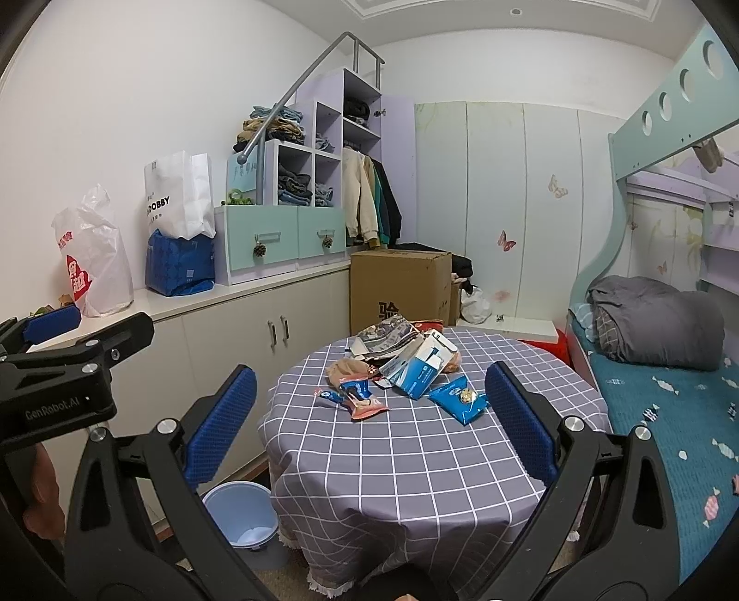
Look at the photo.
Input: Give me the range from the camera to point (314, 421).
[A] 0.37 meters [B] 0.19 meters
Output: [A]
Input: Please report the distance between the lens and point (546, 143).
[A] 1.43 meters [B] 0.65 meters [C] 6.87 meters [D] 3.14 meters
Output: [A]
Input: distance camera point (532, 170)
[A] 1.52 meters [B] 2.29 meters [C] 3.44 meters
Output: [A]
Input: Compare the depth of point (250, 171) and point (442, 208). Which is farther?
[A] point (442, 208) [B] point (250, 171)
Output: [A]
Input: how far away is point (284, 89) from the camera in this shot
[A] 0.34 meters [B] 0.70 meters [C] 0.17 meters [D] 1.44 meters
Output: [D]
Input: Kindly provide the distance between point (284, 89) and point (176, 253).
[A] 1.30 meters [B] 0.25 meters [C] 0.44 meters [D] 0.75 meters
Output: [A]
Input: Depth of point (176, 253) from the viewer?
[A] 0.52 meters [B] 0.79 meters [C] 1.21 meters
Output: [B]
